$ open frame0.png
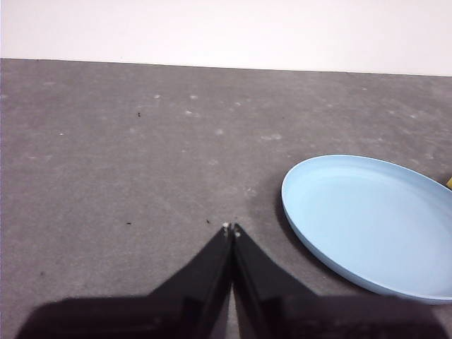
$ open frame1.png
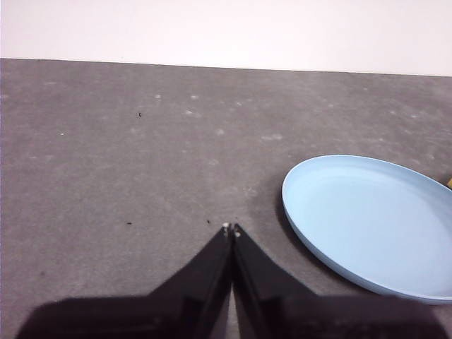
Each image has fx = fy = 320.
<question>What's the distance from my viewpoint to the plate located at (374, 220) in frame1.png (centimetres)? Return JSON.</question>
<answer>{"answer_cm": 33.5}</answer>
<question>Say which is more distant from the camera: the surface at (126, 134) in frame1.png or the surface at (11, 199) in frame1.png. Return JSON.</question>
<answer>{"answer": "surface at (126, 134) in frame1.png"}</answer>
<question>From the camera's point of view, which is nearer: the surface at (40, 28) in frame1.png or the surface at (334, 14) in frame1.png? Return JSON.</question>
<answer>{"answer": "surface at (40, 28) in frame1.png"}</answer>
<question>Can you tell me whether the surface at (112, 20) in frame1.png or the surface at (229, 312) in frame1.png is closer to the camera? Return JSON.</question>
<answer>{"answer": "surface at (229, 312) in frame1.png"}</answer>
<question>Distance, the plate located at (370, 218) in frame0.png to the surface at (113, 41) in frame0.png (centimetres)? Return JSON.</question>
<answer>{"answer_cm": 62.2}</answer>
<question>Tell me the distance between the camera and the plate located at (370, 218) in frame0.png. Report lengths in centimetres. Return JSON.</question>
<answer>{"answer_cm": 33.7}</answer>
